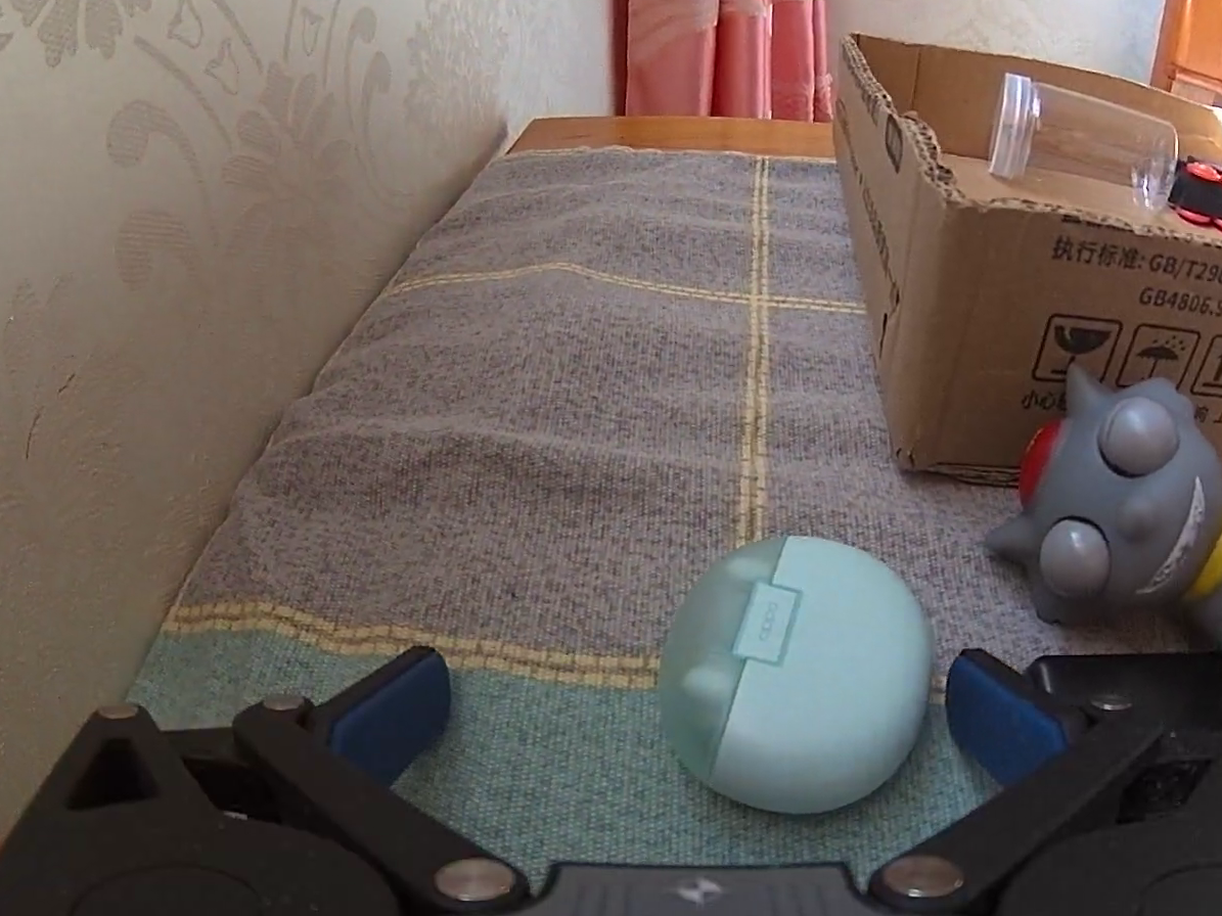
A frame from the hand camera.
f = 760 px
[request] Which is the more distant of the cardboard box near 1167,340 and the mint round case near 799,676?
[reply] the cardboard box
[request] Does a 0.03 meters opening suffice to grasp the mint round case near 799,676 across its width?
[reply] no
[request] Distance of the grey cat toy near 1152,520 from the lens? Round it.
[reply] 0.13 meters
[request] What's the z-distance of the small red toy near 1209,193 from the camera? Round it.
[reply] 0.31 meters
